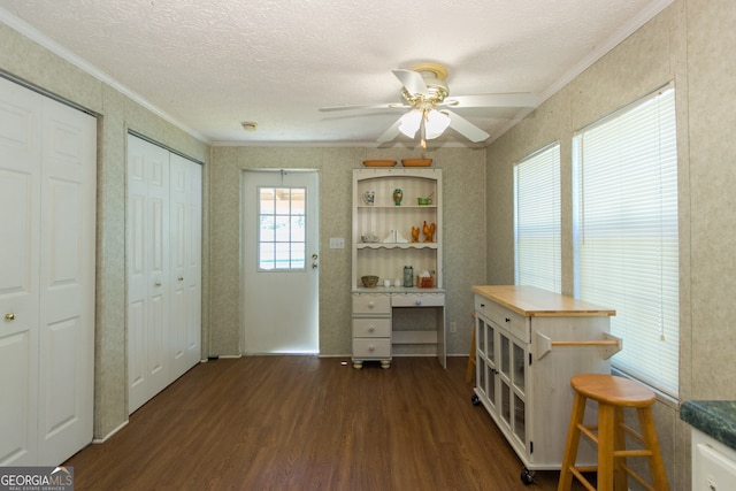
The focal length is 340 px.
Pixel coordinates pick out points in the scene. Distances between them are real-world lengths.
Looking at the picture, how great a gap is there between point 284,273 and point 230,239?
0.71 meters

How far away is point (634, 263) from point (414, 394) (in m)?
1.92

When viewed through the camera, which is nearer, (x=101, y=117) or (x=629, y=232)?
(x=629, y=232)

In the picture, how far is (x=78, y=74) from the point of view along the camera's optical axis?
2.04 metres

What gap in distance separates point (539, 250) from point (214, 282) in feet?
10.9

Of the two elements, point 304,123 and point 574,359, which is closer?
point 574,359

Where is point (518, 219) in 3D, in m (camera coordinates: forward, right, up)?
(3.12, 1.40, 0.25)

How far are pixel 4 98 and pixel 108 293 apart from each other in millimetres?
1212

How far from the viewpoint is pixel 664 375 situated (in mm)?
1561

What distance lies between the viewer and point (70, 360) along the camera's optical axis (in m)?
2.02

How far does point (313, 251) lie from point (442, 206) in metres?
1.57

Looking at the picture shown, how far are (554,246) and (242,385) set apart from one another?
291 cm

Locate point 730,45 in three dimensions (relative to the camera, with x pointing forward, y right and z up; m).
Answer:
(1.23, 1.33, 0.74)

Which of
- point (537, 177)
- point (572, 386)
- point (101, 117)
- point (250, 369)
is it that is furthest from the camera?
point (250, 369)

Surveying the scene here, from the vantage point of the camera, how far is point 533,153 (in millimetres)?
2756

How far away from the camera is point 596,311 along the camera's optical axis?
1.74m

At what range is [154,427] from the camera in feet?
7.89

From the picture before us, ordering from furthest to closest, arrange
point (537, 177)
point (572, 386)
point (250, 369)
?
1. point (250, 369)
2. point (537, 177)
3. point (572, 386)

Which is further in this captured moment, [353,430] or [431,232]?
[431,232]

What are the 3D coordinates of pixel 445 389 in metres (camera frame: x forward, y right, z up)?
(2.99, 0.69, -1.28)

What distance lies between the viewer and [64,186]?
1.98 metres

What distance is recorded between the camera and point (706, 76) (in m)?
1.33

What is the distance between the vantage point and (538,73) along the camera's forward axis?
87.5 inches
